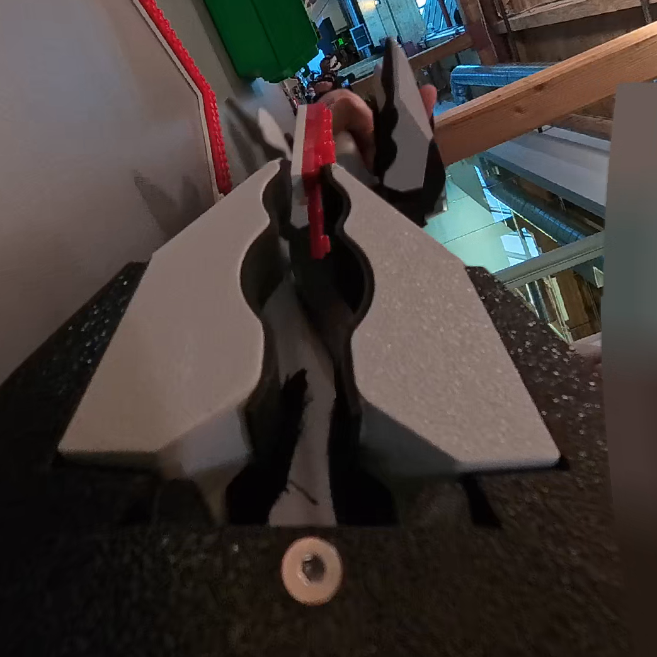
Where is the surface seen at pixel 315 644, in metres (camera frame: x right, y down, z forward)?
(-0.001, 0.026, 0.052)

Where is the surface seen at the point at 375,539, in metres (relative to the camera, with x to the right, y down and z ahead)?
(0.005, 0.020, 0.058)

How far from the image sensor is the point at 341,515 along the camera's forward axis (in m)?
0.275

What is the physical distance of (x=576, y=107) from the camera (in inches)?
73.38

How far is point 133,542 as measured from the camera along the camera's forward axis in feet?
0.186

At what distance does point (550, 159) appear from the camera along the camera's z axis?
4761 mm

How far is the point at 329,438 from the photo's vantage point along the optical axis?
33.2cm

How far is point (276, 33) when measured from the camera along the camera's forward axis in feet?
1.676

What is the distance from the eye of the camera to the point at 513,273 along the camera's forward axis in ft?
11.344

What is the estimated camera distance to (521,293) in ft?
15.183

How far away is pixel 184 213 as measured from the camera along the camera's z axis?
0.783 feet
